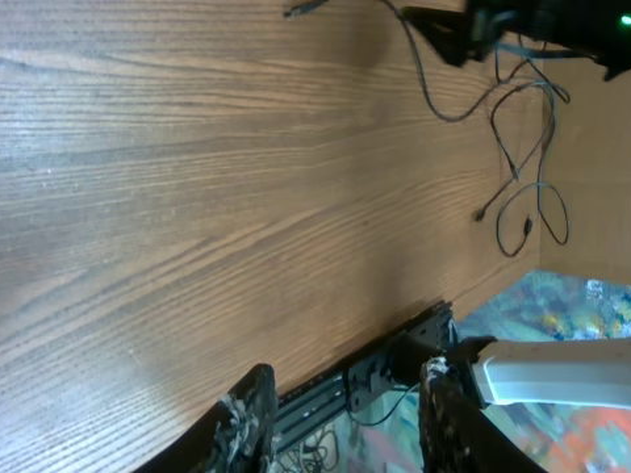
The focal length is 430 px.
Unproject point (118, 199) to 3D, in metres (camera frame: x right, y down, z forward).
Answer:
(-0.161, -0.031, 0.368)

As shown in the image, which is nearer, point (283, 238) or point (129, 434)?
point (129, 434)

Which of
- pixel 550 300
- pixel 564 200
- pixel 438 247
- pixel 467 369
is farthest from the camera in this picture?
pixel 550 300

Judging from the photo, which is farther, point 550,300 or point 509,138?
point 550,300

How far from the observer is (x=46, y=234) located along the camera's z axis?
33.9 cm

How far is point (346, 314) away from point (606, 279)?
0.643 meters

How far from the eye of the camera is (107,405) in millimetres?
381

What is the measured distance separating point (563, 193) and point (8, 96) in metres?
0.934

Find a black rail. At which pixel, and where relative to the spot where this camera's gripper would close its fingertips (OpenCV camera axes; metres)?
(379, 375), offset (0.080, 0.155, 0.480)

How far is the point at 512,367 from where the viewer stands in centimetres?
41.9

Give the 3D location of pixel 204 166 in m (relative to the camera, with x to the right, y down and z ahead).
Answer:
(-0.103, -0.066, 0.410)

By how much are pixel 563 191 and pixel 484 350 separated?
584mm

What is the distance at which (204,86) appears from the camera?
15.79 inches

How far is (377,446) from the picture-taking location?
1539 mm

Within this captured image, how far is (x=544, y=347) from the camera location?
1.354ft

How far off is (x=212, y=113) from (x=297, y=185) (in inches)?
4.75

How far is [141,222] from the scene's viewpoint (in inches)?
15.02

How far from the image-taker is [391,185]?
0.582 meters
